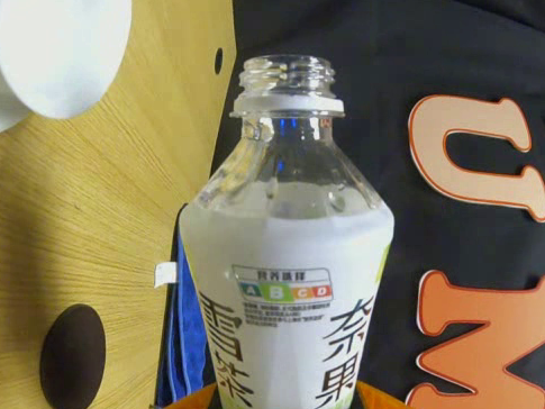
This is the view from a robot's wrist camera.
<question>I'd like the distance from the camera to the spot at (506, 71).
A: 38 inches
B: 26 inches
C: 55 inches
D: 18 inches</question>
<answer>B</answer>
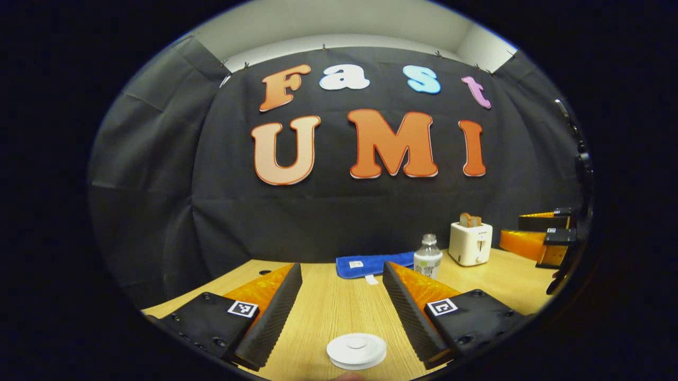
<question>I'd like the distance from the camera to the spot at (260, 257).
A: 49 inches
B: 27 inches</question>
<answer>B</answer>
